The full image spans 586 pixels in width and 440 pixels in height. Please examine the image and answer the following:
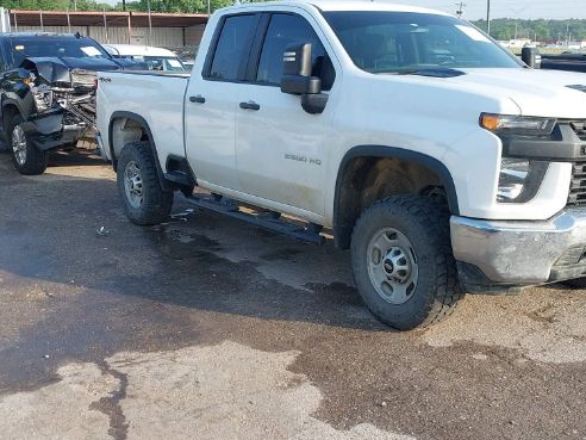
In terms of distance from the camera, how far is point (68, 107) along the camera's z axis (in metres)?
11.0

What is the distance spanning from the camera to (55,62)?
1155 centimetres

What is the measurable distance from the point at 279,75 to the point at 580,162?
2.49 m

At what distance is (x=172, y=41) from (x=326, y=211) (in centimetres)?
4116

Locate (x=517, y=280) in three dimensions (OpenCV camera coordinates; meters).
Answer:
(1.29, 0.35, 4.56)

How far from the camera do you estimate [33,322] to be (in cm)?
560

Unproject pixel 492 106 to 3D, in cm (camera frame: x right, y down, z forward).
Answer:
(111, -63, 447)

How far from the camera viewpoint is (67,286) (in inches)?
252

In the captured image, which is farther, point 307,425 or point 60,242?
point 60,242

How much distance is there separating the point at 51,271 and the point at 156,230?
160cm

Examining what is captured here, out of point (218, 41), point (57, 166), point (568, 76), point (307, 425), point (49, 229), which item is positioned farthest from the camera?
point (57, 166)

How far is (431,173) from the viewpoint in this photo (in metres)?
5.30

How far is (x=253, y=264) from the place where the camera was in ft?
23.1

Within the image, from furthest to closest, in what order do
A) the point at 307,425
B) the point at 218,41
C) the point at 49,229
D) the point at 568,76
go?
1. the point at 49,229
2. the point at 218,41
3. the point at 568,76
4. the point at 307,425

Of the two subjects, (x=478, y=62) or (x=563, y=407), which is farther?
(x=478, y=62)

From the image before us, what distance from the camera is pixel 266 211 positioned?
6723 mm

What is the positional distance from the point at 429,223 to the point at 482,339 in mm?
915

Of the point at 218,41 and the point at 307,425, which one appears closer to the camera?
the point at 307,425

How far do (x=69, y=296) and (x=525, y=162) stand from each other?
3571 millimetres

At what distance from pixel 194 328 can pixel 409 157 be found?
1863 mm

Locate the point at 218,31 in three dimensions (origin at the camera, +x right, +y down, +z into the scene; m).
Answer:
(-0.64, -1.61, 6.95)

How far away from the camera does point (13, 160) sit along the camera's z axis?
1219 centimetres

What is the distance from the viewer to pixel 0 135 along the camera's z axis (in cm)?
1271
